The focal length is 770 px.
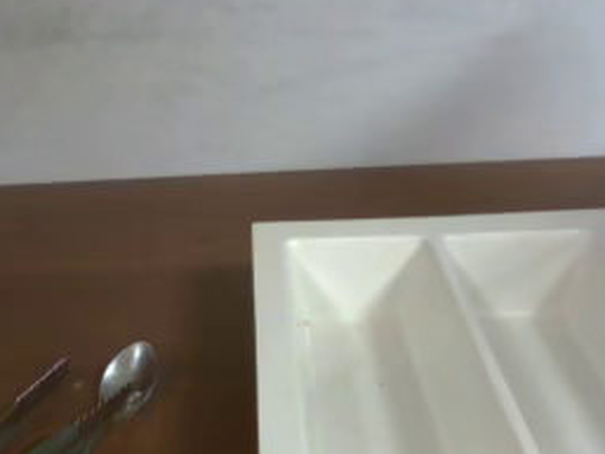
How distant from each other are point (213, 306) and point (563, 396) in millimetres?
185

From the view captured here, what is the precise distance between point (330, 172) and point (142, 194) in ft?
0.484

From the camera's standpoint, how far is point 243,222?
0.541m

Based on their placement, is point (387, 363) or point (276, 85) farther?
point (276, 85)

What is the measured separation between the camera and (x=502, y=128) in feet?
2.045

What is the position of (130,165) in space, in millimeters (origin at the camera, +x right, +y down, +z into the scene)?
(-139, -50, 610)

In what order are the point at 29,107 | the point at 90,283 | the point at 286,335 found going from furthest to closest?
the point at 29,107, the point at 90,283, the point at 286,335

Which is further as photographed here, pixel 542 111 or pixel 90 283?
pixel 542 111

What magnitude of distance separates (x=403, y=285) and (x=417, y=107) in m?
0.223

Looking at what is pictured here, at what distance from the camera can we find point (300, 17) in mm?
577

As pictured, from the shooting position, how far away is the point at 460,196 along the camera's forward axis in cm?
57.7

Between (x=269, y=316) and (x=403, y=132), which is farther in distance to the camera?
(x=403, y=132)

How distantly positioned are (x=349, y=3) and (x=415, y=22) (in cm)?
4.9

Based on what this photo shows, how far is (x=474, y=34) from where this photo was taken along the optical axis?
593mm

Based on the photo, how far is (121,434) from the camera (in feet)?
1.140

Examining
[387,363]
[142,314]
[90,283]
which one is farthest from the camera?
[90,283]

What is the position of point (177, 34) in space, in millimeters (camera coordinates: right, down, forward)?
(-94, -143, 573)

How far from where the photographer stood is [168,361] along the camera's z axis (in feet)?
1.313

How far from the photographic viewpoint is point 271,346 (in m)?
0.336

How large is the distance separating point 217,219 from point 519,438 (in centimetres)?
30.1

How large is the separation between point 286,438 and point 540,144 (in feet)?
1.354

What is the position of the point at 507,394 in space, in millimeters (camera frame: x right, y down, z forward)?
(76, 65, 313)

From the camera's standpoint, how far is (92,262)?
49.3 centimetres
